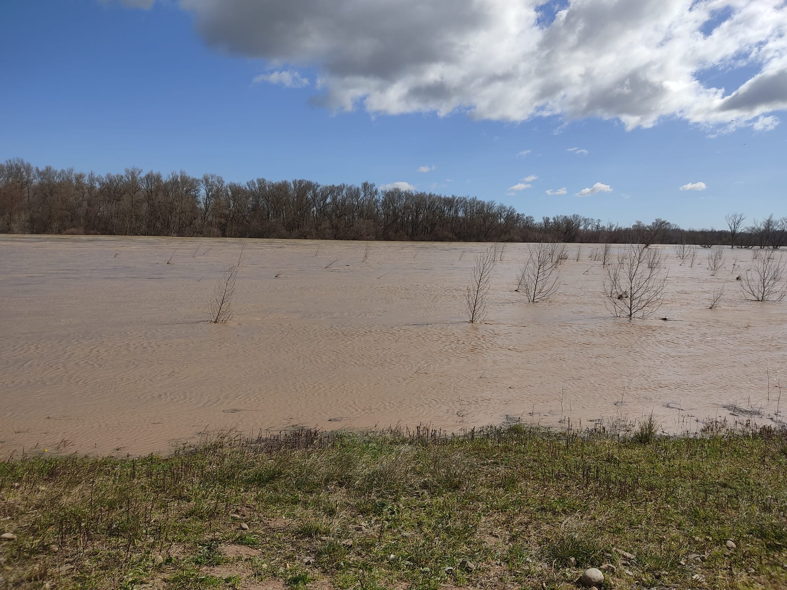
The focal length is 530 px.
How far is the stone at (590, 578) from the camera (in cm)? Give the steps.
Edges: (580, 577), (604, 577)
Physical size ≈ 13.4 cm
Apparent size = 604 - 580 = 24 px
Depth = focal length × physical size / apparent size = 530 × 13.4 / 24 = 295.9 cm
